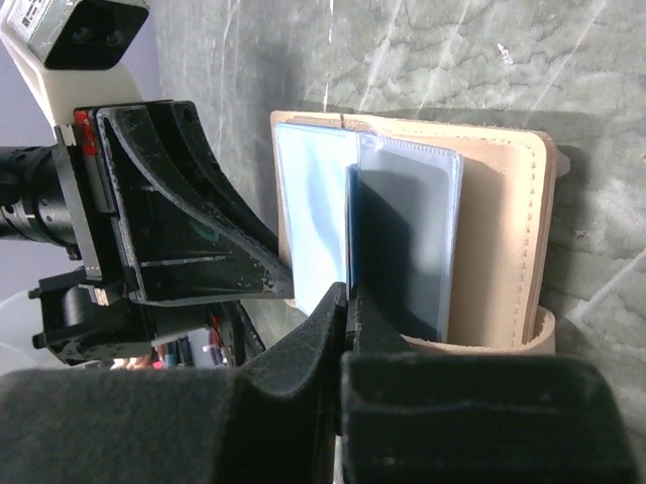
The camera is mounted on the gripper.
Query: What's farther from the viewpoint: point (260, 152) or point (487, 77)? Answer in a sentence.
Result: Ranking point (260, 152) and point (487, 77) by depth, the farther comes out as point (260, 152).
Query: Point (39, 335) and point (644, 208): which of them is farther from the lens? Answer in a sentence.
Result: For point (39, 335) versus point (644, 208), the deeper object is point (39, 335).
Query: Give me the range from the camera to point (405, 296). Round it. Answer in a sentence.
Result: The camera sees point (405, 296) at a depth of 0.14 m.
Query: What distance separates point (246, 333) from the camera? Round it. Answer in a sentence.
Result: The camera sees point (246, 333) at a depth of 0.40 m.
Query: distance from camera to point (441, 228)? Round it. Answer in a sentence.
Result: The distance between the lens and point (441, 228) is 0.12 m.
